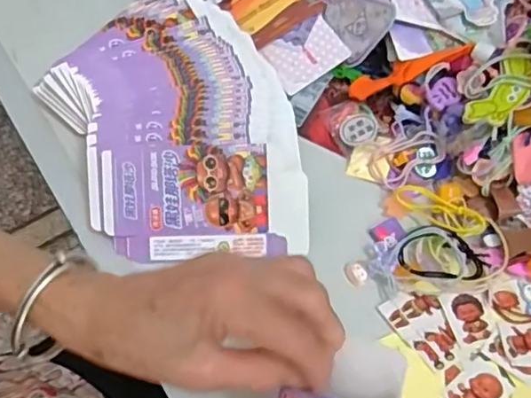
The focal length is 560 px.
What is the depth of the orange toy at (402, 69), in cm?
44.1
